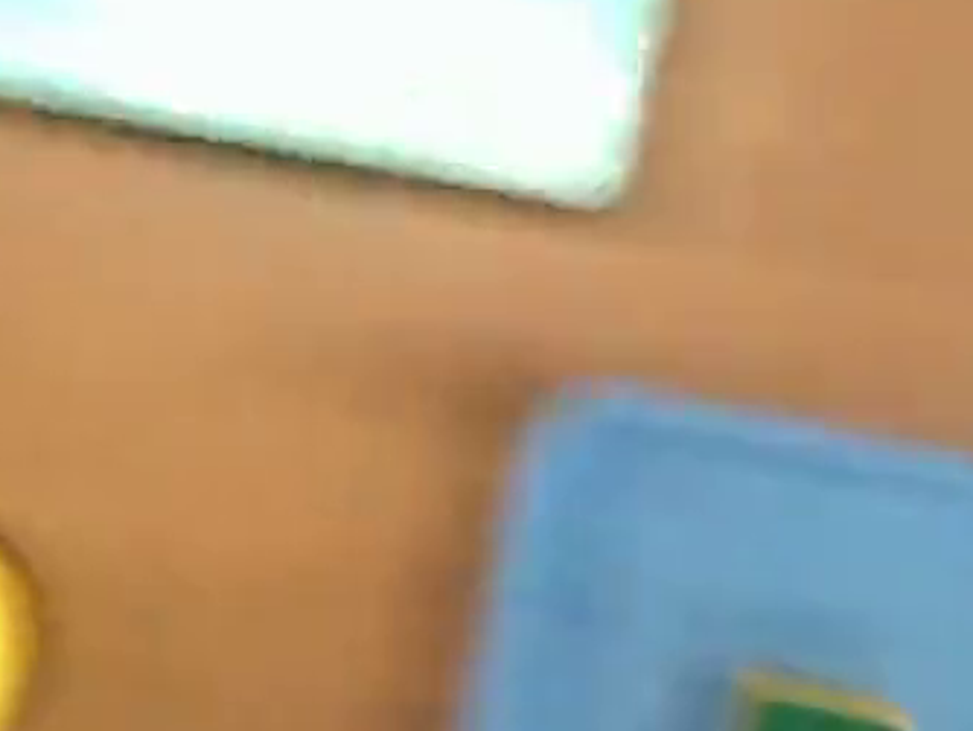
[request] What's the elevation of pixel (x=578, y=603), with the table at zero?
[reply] 0 mm.
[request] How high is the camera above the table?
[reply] 451 mm.
